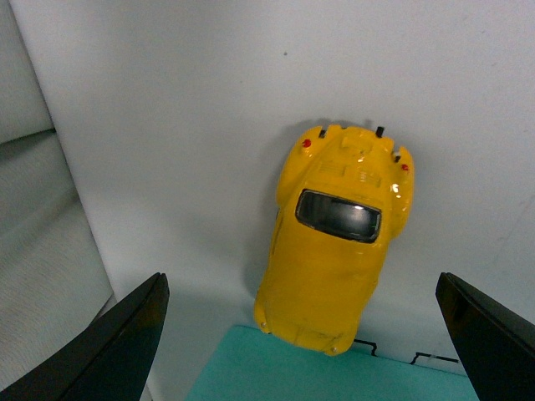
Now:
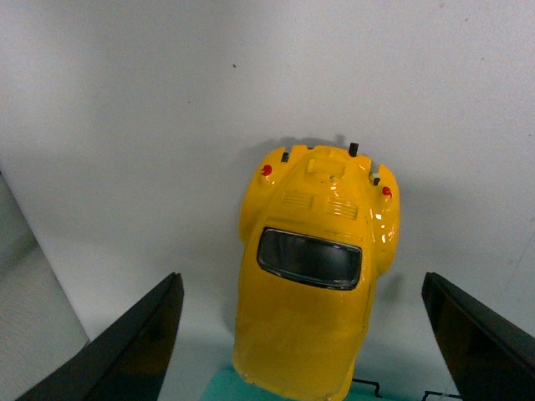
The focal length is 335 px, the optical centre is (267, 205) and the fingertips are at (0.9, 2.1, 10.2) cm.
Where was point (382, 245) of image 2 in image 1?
[397, 211]
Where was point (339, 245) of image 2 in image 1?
[364, 206]
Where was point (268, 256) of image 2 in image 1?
[305, 212]
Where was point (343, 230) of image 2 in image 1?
[368, 195]
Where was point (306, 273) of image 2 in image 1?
[335, 227]
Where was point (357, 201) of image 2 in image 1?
[380, 173]
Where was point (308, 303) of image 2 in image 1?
[335, 252]
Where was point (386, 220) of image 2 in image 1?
[402, 192]
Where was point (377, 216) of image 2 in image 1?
[394, 187]
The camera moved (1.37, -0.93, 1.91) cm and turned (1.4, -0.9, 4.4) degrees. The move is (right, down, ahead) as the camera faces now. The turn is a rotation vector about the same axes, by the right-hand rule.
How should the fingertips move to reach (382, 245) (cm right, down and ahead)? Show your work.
In image 1: (397, 211)
Lens distortion: small
With the camera's turn undone = (397, 211) rotated by (-1.4, 0.9, -4.4) degrees = (404, 209)
Disparity in y = 209 - 245 = -36 px
Pixels from centre = 209 - 205 = 4 px
Depth = (focal length * move down - pixels from centre * move ahead) / disparity = (335 * (-0.93) - 4 * 1.91) / (-36) = (-311.55 - 7.64) / (-36) = -319.19 / (-36) = 8.9 cm
Right of the camera = (x - centre x) * depth / focal length = (382 - 267) * 8.9 / 335 = 3.1 cm
Down from the camera = (y - centre y) * depth / focal length = (245 - 205) * 8.9 / 335 = 1.1 cm
Offset = (right, down, depth) - fingertips = (3.1, 1.1, 8.9) - (0.9, 2.1, 10.2) = (2.2, -1.0, -1.3) cm
Would closing now pinch that exact spot? maybe
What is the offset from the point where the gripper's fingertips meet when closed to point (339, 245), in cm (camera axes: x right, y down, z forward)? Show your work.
In image 1: (364, 206)
Lens distortion: small
With the camera's turn undone = (364, 206) rotated by (-1.4, 0.9, -4.4) degrees = (370, 207)
Disparity in y = 207 - 245 = -38 px
Pixels from centre = 207 - 205 = 2 px
Depth = (focal length * move down - pixels from centre * move ahead) / disparity = (335 * (-0.93) - 2 * 1.91) / (-38) = (-311.55 - 3.82) / (-38) = -315.37 / (-38) = 8.3 cm
Right of the camera = (x - centre x) * depth / focal length = (339 - 267) * 8.3 / 335 = 1.8 cm
Down from the camera = (y - centre y) * depth / focal length = (245 - 205) * 8.3 / 335 = 1.0 cm
Offset = (right, down, depth) - fingertips = (1.8, 1.0, 8.3) - (0.9, 2.1, 10.2) = (0.9, -1.1, -1.9) cm
Would closing now pinch that exact spot? no
